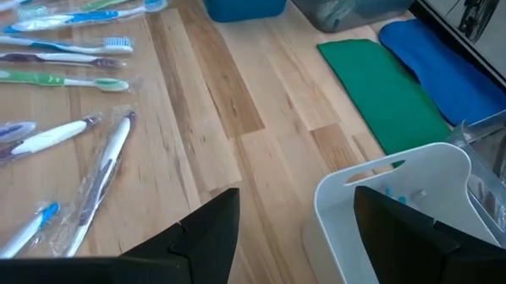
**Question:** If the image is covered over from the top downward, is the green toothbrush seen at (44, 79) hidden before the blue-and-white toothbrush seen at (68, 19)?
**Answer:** no

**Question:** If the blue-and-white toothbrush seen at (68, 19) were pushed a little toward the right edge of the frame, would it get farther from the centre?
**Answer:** no

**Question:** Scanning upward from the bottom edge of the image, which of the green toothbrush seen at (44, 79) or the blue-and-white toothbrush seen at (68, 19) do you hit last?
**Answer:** the blue-and-white toothbrush

